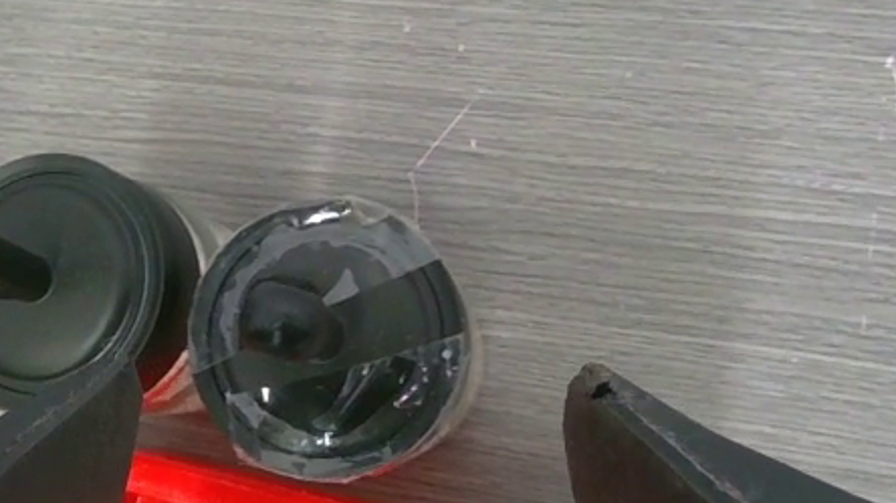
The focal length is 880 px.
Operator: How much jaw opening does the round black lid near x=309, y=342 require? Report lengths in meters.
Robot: 0.061 m
